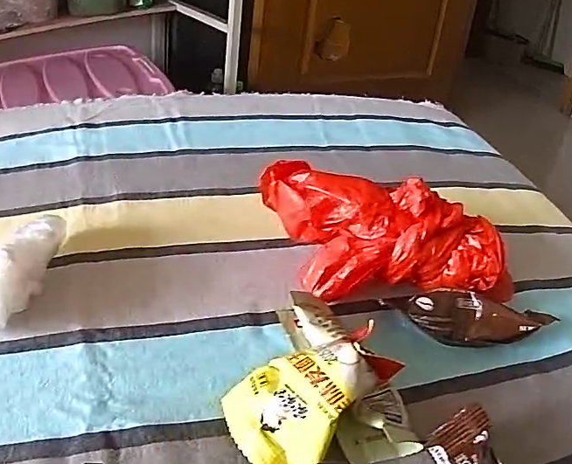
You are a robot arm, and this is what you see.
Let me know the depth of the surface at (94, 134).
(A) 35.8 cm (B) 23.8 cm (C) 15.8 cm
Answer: (A)
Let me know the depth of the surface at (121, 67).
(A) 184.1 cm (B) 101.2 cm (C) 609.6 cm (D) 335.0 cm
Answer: (B)
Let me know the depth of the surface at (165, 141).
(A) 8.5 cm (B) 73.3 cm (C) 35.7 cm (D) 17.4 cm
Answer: (C)
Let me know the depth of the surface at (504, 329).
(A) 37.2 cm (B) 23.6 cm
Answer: (B)
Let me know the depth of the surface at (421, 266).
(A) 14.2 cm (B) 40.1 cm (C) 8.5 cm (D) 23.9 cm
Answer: (D)
